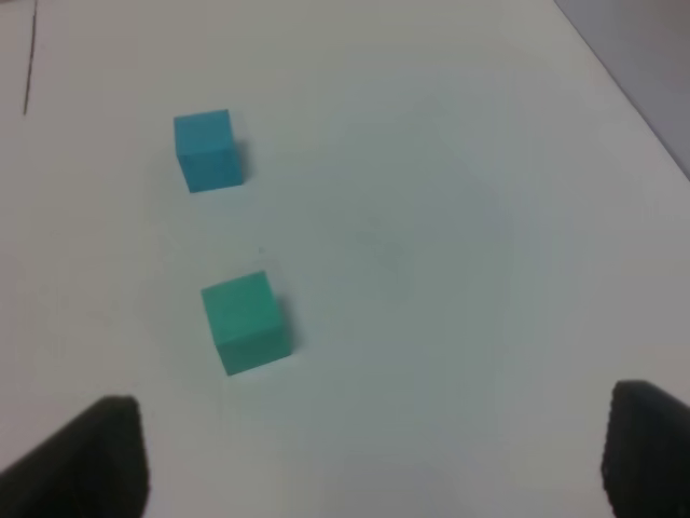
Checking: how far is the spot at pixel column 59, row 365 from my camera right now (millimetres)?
379 millimetres
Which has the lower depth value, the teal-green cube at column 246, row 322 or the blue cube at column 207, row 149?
the teal-green cube
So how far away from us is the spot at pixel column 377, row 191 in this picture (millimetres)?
461 millimetres
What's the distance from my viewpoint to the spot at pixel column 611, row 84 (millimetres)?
530 millimetres
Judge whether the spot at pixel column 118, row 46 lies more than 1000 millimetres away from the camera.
nope
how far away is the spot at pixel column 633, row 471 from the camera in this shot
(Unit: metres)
0.112 metres
